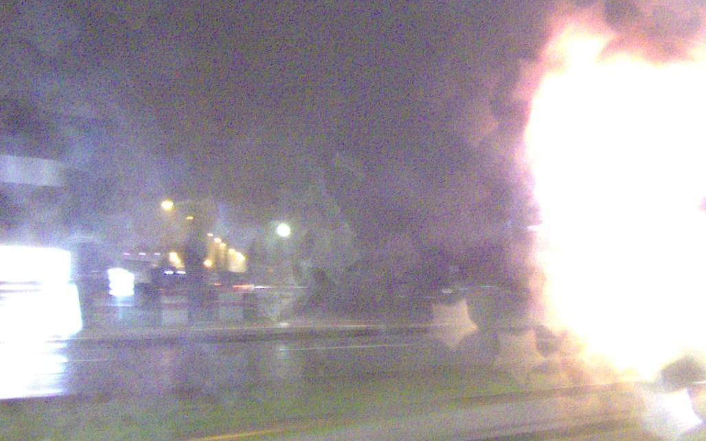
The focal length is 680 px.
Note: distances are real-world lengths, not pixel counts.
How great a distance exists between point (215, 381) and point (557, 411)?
11.9ft

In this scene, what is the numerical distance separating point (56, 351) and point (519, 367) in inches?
279

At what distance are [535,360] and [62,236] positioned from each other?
59.1 feet

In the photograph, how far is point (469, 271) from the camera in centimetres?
6542

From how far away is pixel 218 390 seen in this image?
7188 millimetres

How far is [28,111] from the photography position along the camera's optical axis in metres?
25.3

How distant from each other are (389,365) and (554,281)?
178 feet

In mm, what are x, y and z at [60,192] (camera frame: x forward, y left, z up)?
(25944, 11261, 1008)

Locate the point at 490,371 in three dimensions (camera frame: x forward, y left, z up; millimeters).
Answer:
(8682, -1773, -1886)

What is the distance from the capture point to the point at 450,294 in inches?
2147

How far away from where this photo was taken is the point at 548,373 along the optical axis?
851 cm

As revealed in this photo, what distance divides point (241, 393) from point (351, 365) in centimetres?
195

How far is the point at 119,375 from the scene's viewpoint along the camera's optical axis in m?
8.49

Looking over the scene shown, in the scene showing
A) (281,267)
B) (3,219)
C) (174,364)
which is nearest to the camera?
(174,364)

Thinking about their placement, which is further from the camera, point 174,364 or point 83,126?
point 83,126

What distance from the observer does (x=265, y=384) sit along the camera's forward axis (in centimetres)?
750

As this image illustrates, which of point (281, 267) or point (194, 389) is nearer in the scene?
point (194, 389)

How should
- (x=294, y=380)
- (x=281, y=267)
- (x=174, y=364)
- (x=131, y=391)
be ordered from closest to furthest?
(x=131, y=391)
(x=294, y=380)
(x=174, y=364)
(x=281, y=267)

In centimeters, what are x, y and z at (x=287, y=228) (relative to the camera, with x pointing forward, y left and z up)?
(3097, 299, -40)

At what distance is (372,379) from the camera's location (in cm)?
813

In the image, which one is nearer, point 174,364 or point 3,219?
point 174,364

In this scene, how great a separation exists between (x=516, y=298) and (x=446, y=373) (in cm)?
3539

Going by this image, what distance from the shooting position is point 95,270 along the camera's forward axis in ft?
77.4
